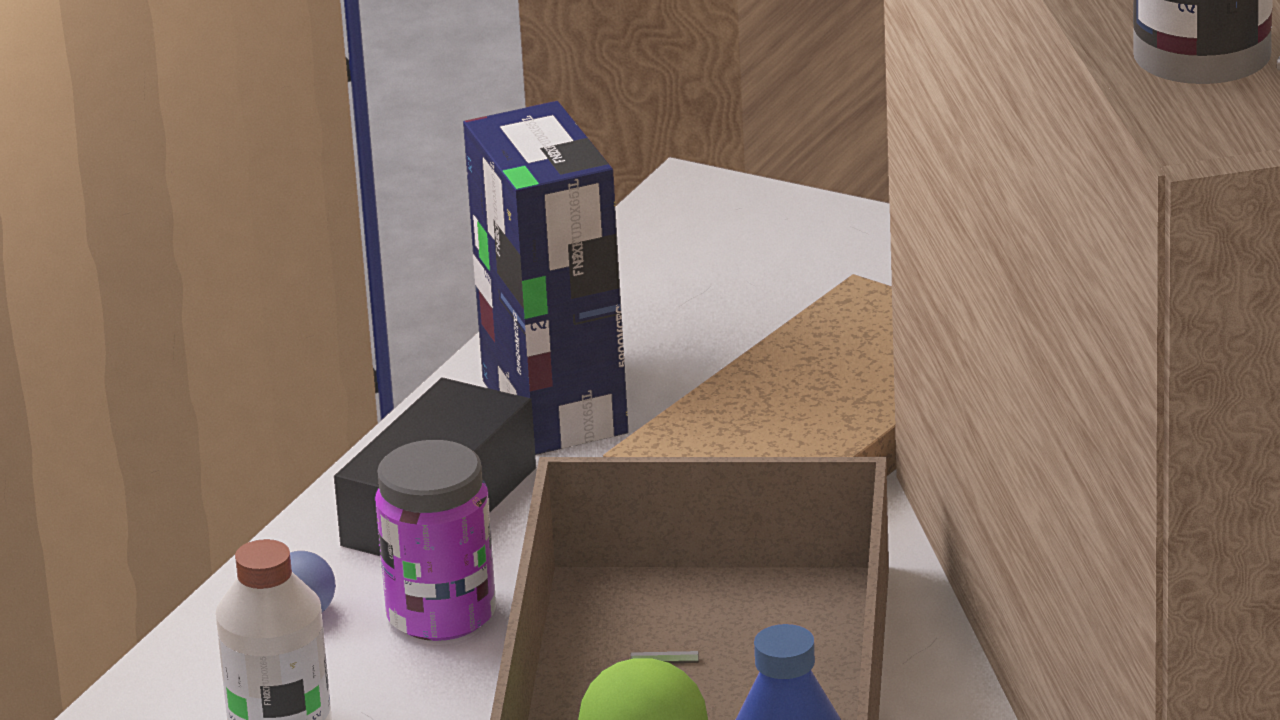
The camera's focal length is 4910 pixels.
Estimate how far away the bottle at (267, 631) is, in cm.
266.5
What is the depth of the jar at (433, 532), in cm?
280.9
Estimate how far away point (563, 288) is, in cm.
292.9
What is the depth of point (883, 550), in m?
2.778
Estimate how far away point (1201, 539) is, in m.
2.353
